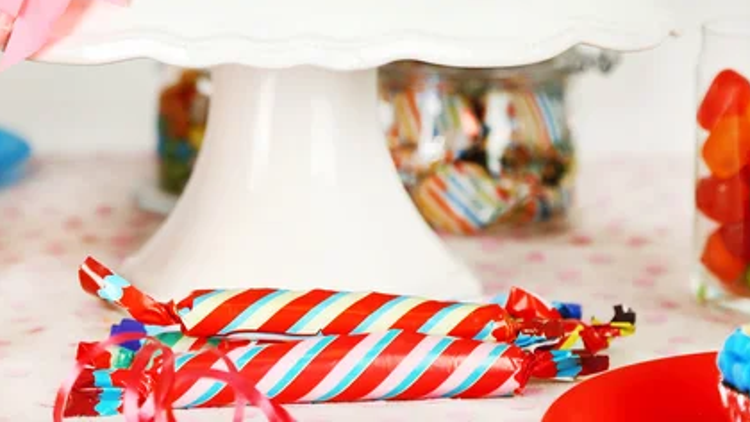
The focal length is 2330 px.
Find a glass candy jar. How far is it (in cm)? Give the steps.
Location: (484, 142)
Opposite edges: (383, 124), (574, 158)
Span in the image = √((574 − 383)² + (158 − 124)²) = 194 px
Real span ≈ 9.0 cm
Depth = focal length × real span / span in the image = 2330 × 9.0 / 194 = 108.1 cm
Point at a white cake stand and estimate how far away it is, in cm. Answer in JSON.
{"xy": [315, 106], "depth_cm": 93.0}
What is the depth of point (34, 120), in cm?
131.9
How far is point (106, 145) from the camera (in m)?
1.32
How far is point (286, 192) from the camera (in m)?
0.93
